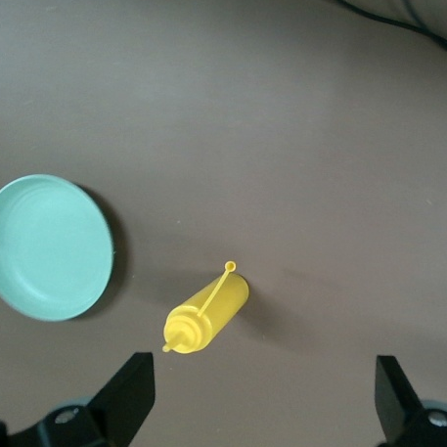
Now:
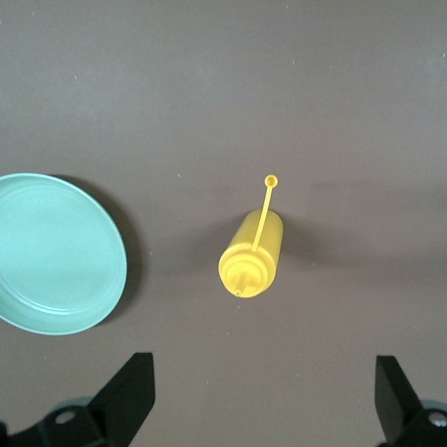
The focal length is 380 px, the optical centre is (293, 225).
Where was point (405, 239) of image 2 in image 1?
[350, 345]
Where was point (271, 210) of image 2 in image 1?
[241, 279]
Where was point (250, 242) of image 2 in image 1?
[198, 307]
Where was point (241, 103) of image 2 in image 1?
[248, 182]
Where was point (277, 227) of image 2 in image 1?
[239, 296]
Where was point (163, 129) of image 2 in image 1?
[179, 181]
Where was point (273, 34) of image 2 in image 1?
[292, 138]
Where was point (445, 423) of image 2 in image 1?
on the gripper
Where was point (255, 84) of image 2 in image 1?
[265, 172]
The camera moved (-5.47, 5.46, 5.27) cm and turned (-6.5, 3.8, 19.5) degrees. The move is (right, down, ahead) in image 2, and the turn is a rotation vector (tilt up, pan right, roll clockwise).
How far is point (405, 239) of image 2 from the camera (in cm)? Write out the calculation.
In image 1: (350, 345)
Lens distortion: small
With the camera's turn undone = (350, 345) rotated by (6.5, -3.8, -19.5) degrees = (352, 278)
Disparity in x = 352 - 405 = -53 px
Pixels from centre = 352 - 293 = 59 px
Depth = (focal length · move right - pixels from centre · move ahead) / disparity = (380 · (-5.47) - 59 · 5.27) / (-53) = (-2078.6 - 310.93) / (-53) = -2389.53 / (-53) = 45.1 cm
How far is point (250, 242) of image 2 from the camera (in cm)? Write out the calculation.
In image 1: (198, 307)
Lens distortion: small
With the camera's turn undone = (198, 307) rotated by (6.5, -3.8, -19.5) degrees = (199, 295)
Disparity in y = 295 - 242 = 53 px
Pixels from centre = 295 - 225 = 70 px
Depth = (focal length · move down - pixels from centre · move ahead) / disparity = (380 · 5.46 - 70 · 5.27) / 53 = (2074.8 - 368.9) / 53 = 1705.9 / 53 = 32.2 cm
